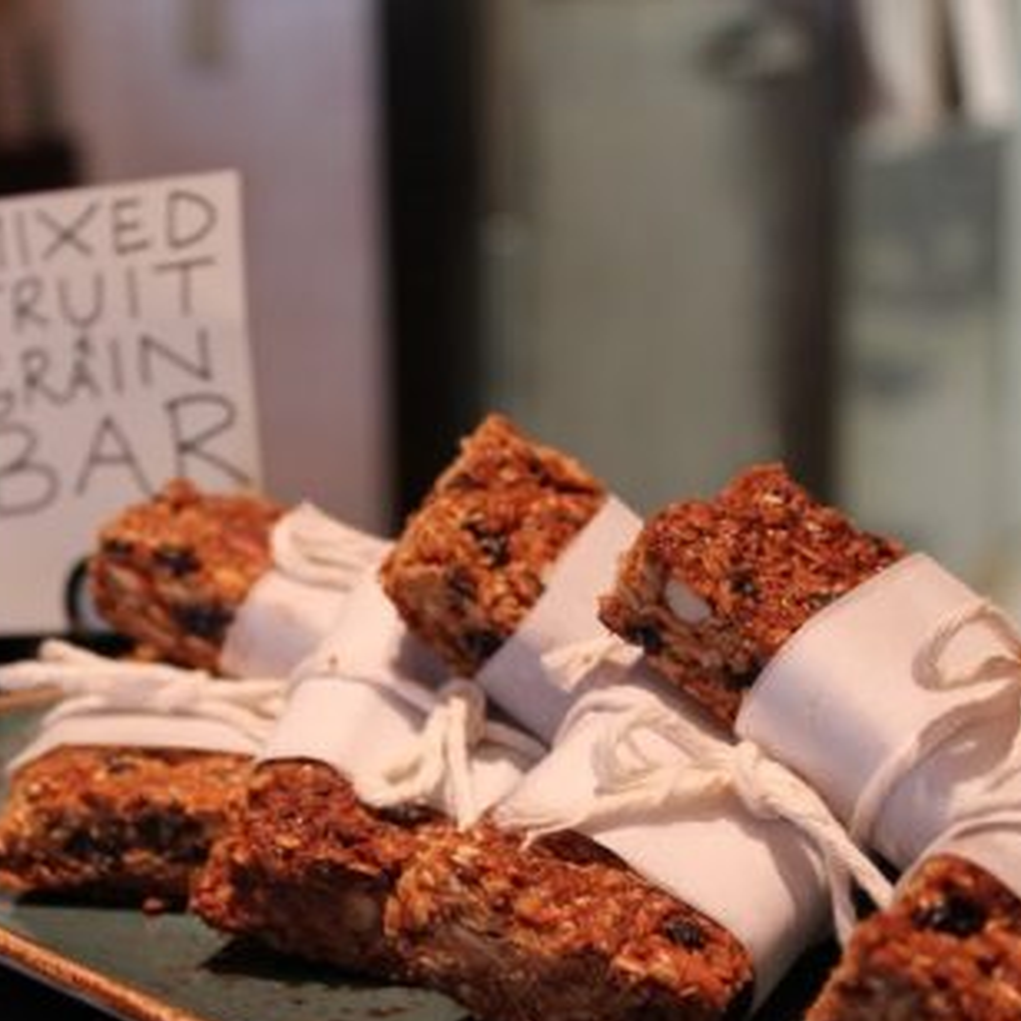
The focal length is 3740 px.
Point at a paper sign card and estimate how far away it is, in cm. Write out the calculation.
Position in the image: (91, 372)
Edge pixels: (8, 634), (154, 180)
Size in pixels = sqrt((154 - 8)^2 + (634 - 180)^2) = 477 px
Physical size: about 11.8 cm
Depth = focal length * physical size / size in pixels = 3740 * 11.8 / 477 = 92.5 cm
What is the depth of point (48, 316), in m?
0.922
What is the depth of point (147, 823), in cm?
80.5
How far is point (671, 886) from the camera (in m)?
0.697
